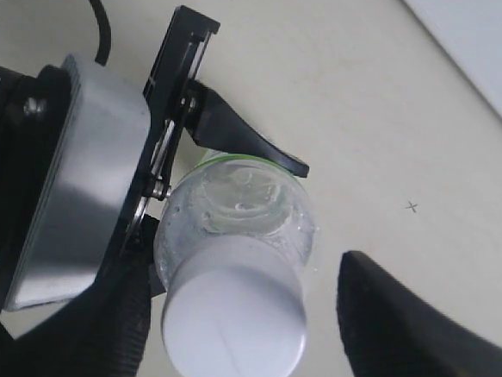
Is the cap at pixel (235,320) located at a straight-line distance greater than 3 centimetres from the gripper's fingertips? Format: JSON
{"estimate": false}

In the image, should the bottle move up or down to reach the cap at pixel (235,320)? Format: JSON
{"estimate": "down"}

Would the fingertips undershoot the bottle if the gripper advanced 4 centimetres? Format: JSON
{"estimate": false}

